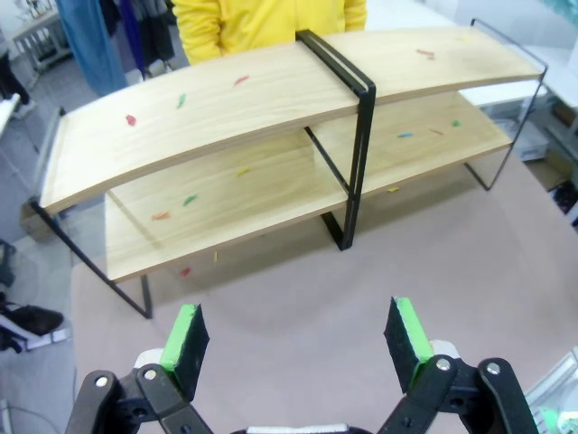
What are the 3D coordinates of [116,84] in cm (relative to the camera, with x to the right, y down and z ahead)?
(-139.7, -111.5, 225.1)

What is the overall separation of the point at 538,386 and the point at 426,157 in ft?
1.64

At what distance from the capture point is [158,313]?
58.3 centimetres

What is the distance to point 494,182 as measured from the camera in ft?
2.20

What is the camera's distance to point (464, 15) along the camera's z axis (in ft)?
4.50

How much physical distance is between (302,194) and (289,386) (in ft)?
1.04

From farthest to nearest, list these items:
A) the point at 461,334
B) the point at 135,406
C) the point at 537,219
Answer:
the point at 537,219 → the point at 461,334 → the point at 135,406

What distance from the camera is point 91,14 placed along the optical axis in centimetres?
175.6

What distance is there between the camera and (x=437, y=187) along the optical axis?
71.4 cm

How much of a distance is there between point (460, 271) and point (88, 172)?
0.65 m

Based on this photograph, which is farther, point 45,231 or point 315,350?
point 45,231

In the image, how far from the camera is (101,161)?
0.33m

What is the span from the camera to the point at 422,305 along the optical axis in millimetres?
563

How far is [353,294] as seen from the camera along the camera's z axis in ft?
1.92

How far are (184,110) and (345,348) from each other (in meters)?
0.45

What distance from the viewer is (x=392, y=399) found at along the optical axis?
0.47 meters

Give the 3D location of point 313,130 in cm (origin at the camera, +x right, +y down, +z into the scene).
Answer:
(4.7, -17.4, 60.7)

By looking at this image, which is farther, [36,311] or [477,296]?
[36,311]

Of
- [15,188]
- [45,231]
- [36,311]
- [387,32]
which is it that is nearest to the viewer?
[387,32]

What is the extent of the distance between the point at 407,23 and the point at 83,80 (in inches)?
135.68

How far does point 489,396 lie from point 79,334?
28.03 inches

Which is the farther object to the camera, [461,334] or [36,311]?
[36,311]

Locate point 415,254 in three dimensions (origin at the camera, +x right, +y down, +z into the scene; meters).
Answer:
(0.254, 0.065, 0.622)
